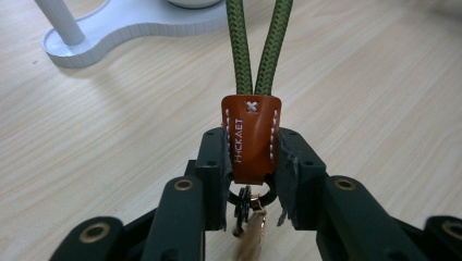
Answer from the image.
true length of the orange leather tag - 3.7 centimeters
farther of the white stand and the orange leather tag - The white stand
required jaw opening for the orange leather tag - 2.1 centimeters
